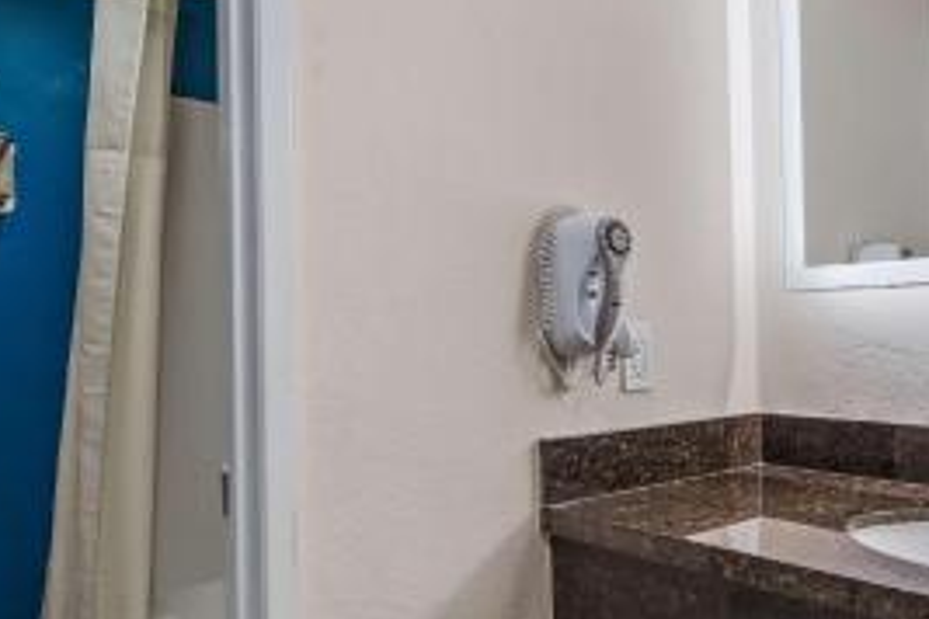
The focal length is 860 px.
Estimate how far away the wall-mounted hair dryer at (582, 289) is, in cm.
123.6
